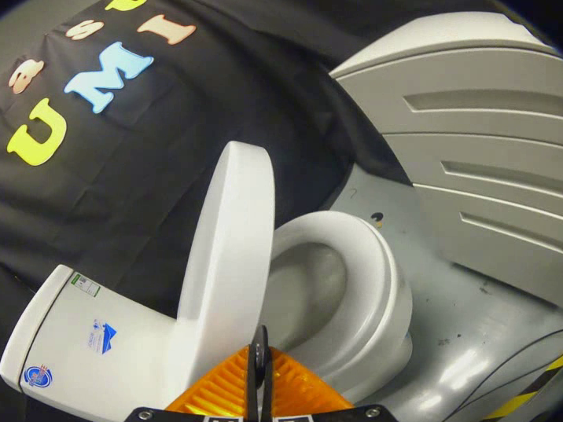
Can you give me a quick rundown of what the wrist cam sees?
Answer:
A white toilet with its lid up sits in front of a black fabric backdrop with colourful cut-out letters on it. A grey unit with horizontal recessed slots stands off to the right. The orange ribbed fingers of the gripper show at the bottom of the frame.
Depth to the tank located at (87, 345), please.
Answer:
27.3 cm
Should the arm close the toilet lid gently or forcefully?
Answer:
Gently
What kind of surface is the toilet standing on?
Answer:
A shiny grey floor
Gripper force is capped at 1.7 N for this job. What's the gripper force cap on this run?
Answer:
1.7 N
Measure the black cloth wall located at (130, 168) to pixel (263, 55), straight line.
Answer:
78.0 cm
